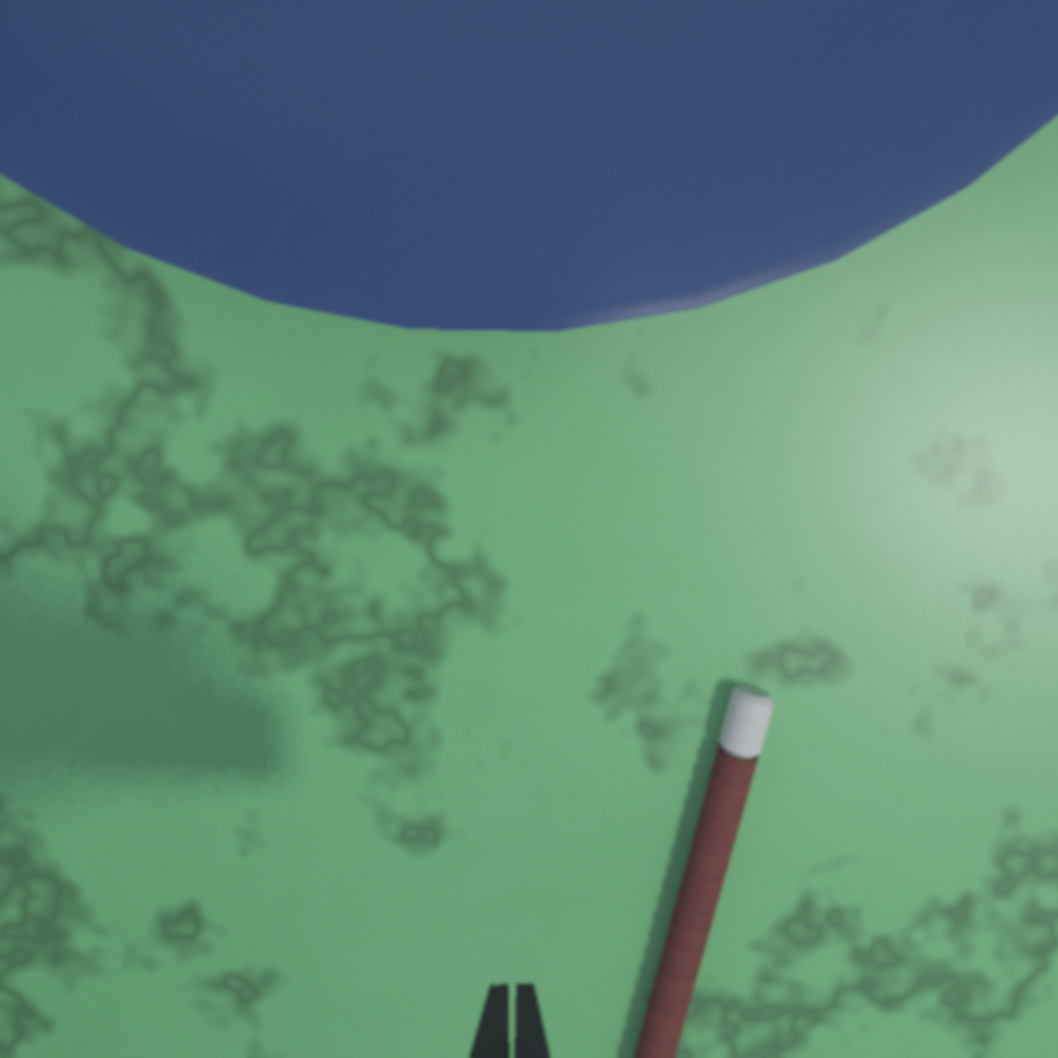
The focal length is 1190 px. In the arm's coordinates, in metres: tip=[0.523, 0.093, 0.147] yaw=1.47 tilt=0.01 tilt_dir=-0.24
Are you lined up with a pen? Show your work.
Pen: pixel (704, 871)
Where the gripper would land: (519, 778)
Offset right in the picture ≈ 0.034 m
Offset up in the picture ≈ -0.015 m
Picture right, in the arm's axes = (cos(yaw), sin(yaw)) = (cos(1.47), sin(1.47)) = (0.101, 0.995)
Picture up, in the arm's axes = (-sin(yaw), cos(yaw)) = (-0.995, 0.101)
Move = offset right × picture right + offset up × picture up = 0.034 × (0.101, 0.995) + (-0.015) × (-0.995, 0.101) = (0.018, 0.032) m
New position = tip + move = (0.523, 0.093) + (0.018, 0.032) = (0.541, 0.125) m
Length of the move = √(0.018² + 0.032²) = 0.037 m
Lined up (within 0.02 m)? 0.037 ≥ 0.02, so no
